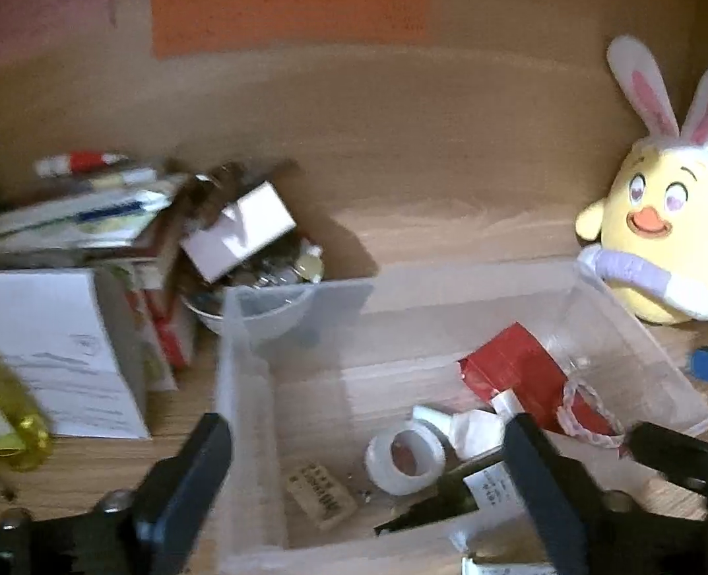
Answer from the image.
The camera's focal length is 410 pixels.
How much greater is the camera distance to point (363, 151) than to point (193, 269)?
I'd say 4.8 cm.
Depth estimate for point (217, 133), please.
Close to 28.5 cm.
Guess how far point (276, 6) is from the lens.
About 23.7 cm from the camera.
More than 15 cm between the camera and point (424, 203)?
yes
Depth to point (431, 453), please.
Approximately 19.8 cm.
